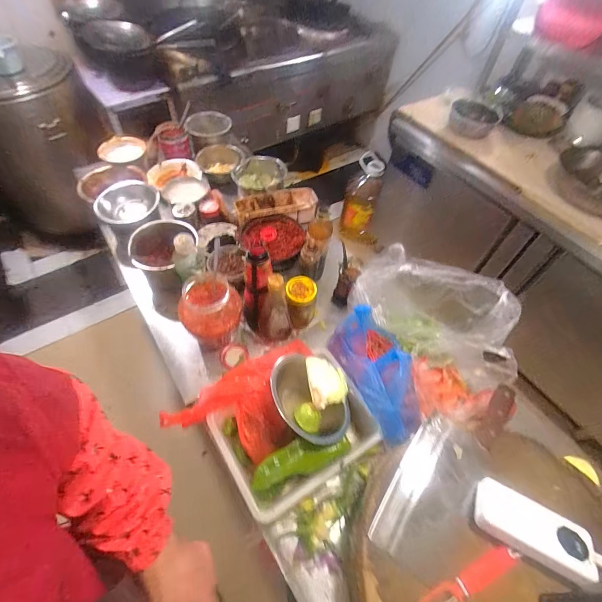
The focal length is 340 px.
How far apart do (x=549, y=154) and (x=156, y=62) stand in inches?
66.47

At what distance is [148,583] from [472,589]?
41.2 centimetres

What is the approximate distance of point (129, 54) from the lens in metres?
1.50

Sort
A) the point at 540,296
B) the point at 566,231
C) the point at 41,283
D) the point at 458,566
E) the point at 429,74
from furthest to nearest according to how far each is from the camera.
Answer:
the point at 429,74 > the point at 41,283 > the point at 540,296 > the point at 566,231 > the point at 458,566

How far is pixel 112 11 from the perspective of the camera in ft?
5.58

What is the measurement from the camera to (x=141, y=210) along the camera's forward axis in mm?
1000

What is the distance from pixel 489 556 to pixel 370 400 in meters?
0.27

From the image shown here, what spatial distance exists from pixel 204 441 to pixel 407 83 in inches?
102.85

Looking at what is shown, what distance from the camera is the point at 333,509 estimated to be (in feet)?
1.93

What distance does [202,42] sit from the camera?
156.1cm

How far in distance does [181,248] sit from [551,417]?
1.68 meters

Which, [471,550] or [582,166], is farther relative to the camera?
[582,166]

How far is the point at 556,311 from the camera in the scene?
4.379 feet

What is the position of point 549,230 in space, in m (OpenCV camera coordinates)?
(0.903, -0.255, 1.219)

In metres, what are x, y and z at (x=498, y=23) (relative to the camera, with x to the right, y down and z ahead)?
(1.051, -1.472, 1.785)

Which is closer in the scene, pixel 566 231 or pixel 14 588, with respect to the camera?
pixel 14 588

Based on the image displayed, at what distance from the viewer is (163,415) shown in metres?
0.63

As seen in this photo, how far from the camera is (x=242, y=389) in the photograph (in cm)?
60.5

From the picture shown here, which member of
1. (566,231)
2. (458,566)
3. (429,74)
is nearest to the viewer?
(458,566)

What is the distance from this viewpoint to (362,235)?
6.795ft

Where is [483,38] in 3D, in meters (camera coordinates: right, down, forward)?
(1.033, -1.489, 1.905)

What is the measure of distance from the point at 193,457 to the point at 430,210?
1.59 meters

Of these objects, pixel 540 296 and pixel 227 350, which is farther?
pixel 540 296
